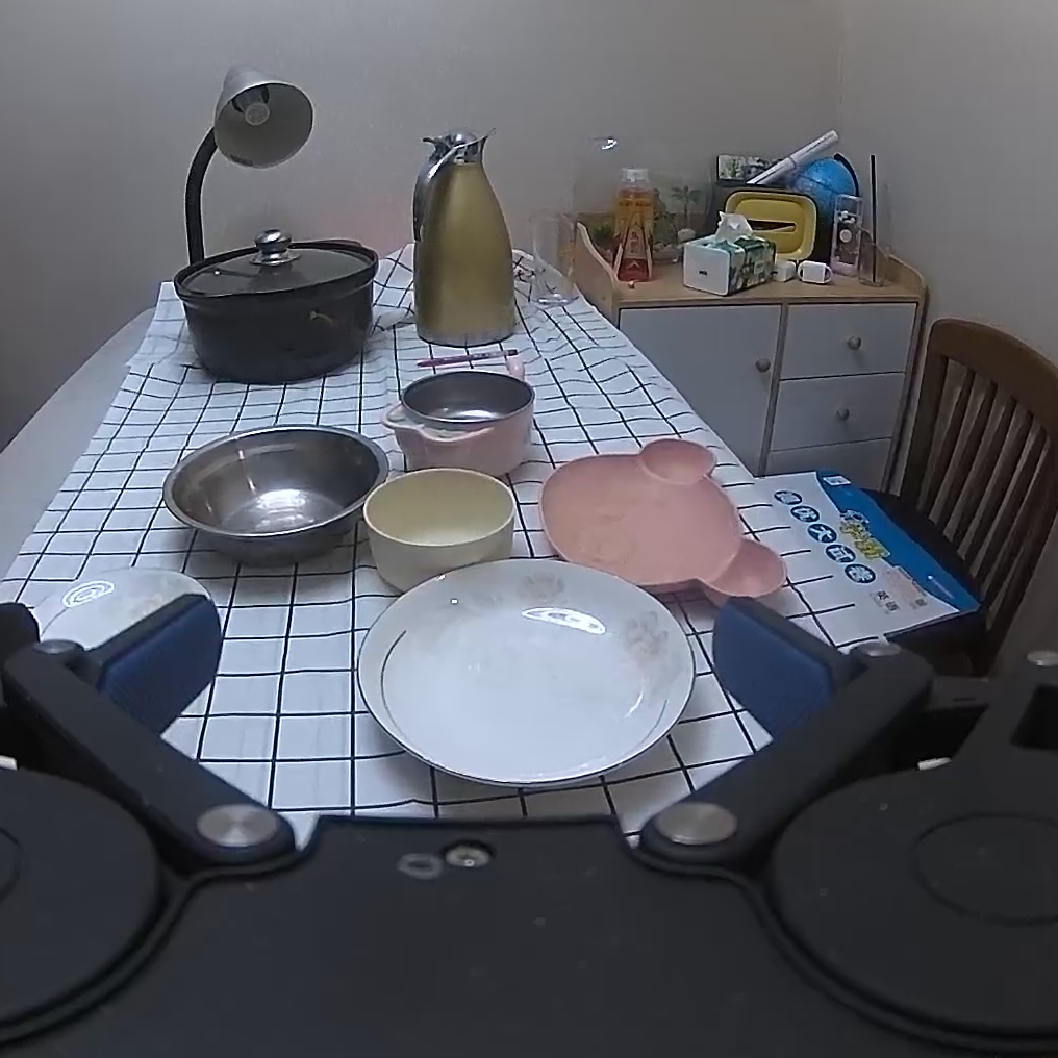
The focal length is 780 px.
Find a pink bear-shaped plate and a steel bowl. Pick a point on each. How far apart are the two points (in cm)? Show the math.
Pink bear-shaped plate: at (651, 518), depth ≈ 62.6 cm
Steel bowl: at (460, 400), depth ≈ 74.7 cm
Offset across the image ≈ 18.8 cm
Depth offset = 74.7 − 62.6 = 12.1 cm
Straight-line distance = √(offset across the image² + depth offset²) = √(18.8² + 12.1²) = 22.4 cm
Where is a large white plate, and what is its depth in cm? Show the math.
Location: (524, 673)
Edges: (357, 673), (693, 673)
Size in pixels = 693 − 357 = 336 px
Real size ≈ 19.7 cm
Depth = focal length × real size ÷ size in pixels = 780 × 19.7 ÷ 336 = 45.7 cm
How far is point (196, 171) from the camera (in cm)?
109.3
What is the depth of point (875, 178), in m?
1.26
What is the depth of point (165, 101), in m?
1.21
